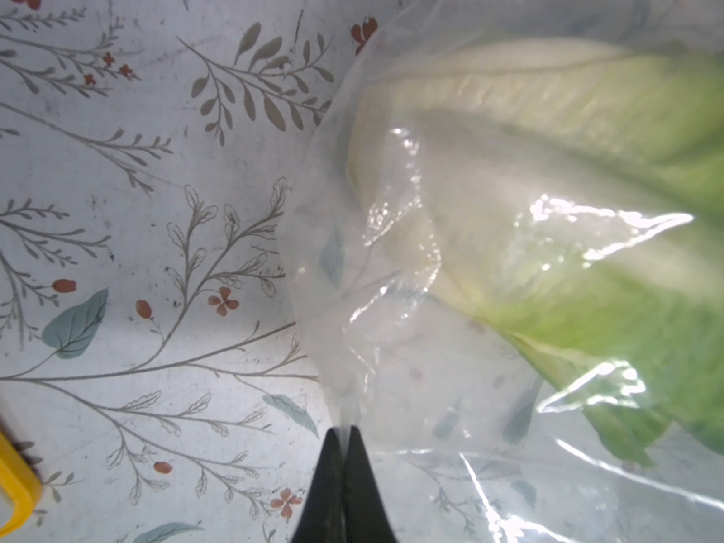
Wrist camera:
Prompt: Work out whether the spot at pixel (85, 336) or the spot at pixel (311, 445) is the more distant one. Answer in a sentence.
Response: The spot at pixel (311, 445) is the farther one.

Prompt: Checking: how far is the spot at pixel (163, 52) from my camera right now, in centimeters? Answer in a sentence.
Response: Its depth is about 11.5 centimetres.

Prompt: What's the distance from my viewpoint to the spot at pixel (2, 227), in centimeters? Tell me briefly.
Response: About 10.9 centimetres from the camera.

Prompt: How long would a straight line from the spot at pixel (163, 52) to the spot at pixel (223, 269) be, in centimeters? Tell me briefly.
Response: Around 8.4 centimetres, point to point.

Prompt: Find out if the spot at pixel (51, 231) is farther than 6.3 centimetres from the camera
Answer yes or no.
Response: yes

